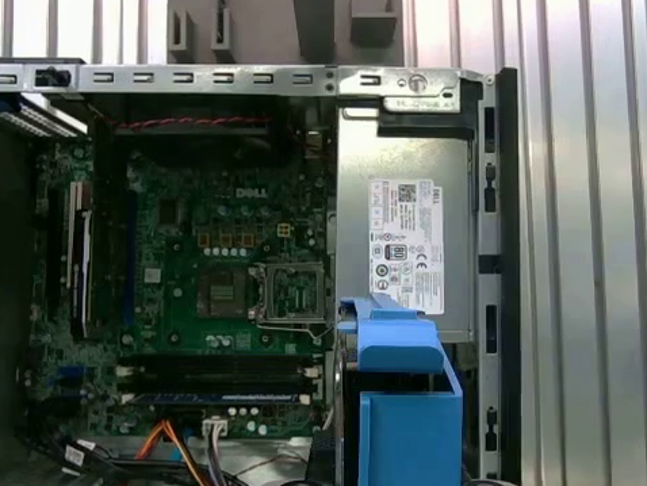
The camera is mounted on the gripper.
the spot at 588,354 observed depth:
0.455 metres.
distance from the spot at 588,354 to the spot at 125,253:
0.400 metres.
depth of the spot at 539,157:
0.469 metres.
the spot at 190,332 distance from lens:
0.447 metres.
